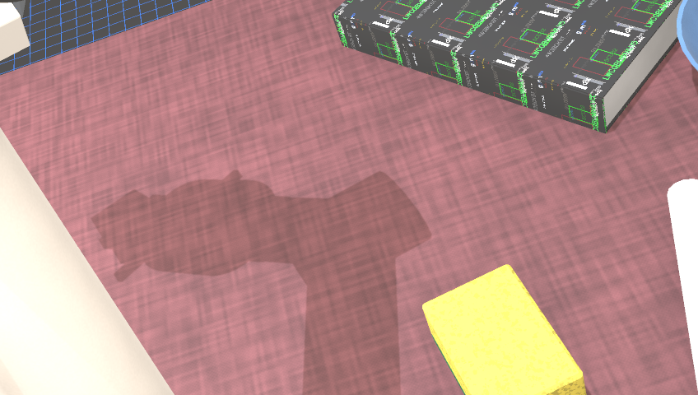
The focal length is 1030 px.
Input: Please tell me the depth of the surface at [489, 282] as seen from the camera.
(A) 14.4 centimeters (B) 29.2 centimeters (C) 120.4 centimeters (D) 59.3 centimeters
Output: (D) 59.3 centimeters
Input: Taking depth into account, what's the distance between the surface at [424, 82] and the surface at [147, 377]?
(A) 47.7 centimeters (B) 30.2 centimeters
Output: (A) 47.7 centimeters
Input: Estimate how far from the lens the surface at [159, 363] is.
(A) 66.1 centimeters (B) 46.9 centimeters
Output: (A) 66.1 centimeters
